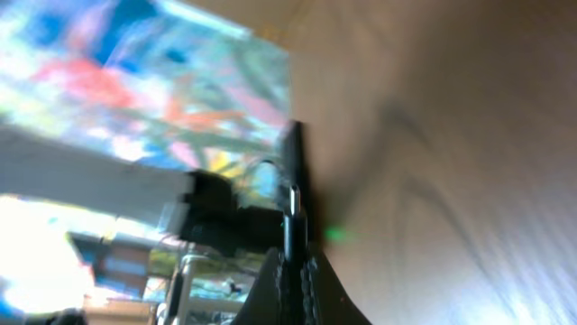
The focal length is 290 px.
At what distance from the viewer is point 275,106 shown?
1.005 m

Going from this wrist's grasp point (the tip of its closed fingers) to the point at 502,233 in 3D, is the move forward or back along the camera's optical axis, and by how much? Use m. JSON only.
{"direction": "forward", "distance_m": 0.079}

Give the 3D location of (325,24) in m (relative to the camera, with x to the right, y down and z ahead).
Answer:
(0.076, -0.256, 0.549)

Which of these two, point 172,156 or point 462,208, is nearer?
point 462,208

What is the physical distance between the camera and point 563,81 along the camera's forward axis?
0.165m

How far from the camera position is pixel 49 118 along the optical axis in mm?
1038

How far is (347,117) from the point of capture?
1.272 ft

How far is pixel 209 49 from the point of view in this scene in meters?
0.839

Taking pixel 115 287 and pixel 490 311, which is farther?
pixel 115 287

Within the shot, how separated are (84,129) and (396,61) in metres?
1.162

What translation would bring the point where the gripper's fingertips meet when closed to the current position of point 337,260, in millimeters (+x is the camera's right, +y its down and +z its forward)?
(58, 76, 232)

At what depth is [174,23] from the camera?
0.780 meters

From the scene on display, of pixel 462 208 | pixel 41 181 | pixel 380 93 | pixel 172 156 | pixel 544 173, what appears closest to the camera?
pixel 544 173

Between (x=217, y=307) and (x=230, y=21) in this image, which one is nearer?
(x=230, y=21)

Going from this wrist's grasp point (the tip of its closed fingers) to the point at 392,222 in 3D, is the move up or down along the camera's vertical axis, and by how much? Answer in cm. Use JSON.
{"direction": "down", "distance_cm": 2.0}

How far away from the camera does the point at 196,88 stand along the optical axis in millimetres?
947

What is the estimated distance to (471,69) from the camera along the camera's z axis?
0.733ft

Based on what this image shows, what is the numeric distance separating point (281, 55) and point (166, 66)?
35.0 cm

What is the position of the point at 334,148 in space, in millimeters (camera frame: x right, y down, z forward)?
(67, -17, 399)

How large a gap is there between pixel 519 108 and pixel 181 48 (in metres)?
0.839

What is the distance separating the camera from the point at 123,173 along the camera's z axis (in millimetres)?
306

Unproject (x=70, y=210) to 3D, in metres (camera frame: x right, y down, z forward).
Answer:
(-0.212, 0.049, 0.285)

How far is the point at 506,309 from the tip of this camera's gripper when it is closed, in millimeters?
149

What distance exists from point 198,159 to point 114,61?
1.616 ft

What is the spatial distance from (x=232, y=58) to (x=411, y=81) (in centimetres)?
67.9

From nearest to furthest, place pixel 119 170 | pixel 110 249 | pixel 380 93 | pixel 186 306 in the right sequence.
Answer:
pixel 119 170 → pixel 380 93 → pixel 186 306 → pixel 110 249

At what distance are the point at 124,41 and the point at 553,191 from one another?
95.4 centimetres
